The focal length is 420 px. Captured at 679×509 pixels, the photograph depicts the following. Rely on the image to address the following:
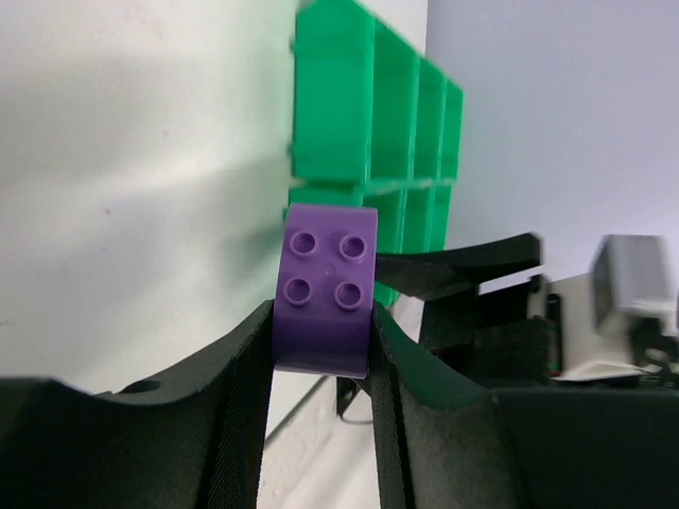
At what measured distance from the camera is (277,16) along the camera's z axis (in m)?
0.34

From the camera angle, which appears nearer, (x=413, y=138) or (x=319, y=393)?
(x=413, y=138)

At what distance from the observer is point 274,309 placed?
13.0 centimetres

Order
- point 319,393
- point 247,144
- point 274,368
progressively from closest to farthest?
point 274,368 < point 247,144 < point 319,393

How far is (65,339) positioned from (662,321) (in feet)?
0.98

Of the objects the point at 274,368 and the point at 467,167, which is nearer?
the point at 274,368

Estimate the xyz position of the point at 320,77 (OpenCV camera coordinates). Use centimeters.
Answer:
(-1.5, -15.5, 35.9)

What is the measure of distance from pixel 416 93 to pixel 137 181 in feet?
0.99

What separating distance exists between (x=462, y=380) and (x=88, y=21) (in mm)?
248

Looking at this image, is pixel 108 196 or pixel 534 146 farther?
pixel 534 146

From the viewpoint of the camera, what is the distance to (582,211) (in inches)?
26.89

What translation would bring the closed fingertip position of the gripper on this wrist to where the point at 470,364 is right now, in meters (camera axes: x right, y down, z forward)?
(0.085, 0.047, 0.099)

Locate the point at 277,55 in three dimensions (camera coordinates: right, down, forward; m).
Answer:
(-0.051, -0.171, 0.350)

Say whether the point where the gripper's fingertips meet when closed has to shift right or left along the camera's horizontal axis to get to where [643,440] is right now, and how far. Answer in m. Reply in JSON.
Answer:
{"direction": "right", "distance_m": 0.029}

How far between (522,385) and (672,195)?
0.60 metres

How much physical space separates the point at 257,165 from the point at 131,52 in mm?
133

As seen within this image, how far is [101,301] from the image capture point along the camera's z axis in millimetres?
244

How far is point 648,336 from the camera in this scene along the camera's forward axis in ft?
0.62

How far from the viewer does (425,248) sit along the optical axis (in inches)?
22.88

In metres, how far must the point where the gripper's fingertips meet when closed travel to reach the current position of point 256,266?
0.23

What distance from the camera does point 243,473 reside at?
96mm

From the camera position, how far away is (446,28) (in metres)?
0.68

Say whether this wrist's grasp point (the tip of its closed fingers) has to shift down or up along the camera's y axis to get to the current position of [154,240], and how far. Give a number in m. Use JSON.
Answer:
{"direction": "up", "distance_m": 0.029}

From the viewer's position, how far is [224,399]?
80mm

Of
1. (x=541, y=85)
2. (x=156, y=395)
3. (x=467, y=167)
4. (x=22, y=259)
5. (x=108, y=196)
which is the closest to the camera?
(x=156, y=395)

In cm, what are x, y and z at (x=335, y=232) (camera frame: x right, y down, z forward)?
(-0.1, -0.8, 13.7)

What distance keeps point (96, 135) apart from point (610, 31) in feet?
2.23
